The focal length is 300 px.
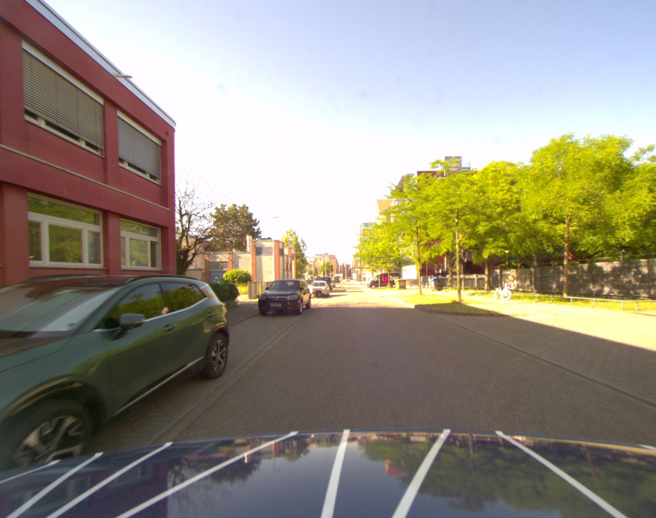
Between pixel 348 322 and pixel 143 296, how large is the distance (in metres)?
8.14

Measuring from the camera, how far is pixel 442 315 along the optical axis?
39.7ft

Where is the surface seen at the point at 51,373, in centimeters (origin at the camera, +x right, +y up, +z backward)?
(-208, -87, -233)

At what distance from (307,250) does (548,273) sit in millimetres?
54181

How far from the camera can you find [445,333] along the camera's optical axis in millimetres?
8217

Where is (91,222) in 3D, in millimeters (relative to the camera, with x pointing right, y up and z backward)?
(-7980, 1174, -10828)

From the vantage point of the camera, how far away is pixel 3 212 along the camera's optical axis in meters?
7.56

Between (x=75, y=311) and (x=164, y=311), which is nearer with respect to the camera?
(x=75, y=311)

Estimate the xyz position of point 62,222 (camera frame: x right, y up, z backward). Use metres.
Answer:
(-8.92, 1.16, -10.83)

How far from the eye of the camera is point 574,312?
10522 millimetres

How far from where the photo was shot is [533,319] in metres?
9.68

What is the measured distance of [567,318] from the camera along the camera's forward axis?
963 cm

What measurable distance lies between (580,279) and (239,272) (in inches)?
1164

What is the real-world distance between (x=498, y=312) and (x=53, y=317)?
12.6 metres

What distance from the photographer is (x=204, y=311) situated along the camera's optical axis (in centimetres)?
466

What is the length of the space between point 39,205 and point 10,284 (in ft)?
7.53

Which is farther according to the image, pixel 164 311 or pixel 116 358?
pixel 164 311

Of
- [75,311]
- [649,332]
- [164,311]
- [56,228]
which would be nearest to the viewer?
[75,311]

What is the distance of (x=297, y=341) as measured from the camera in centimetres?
791

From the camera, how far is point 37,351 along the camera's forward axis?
2556 mm

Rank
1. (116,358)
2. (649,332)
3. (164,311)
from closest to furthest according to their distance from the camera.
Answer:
(116,358), (164,311), (649,332)

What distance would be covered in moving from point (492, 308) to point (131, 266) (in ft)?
49.4

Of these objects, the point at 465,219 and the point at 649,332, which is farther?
the point at 465,219
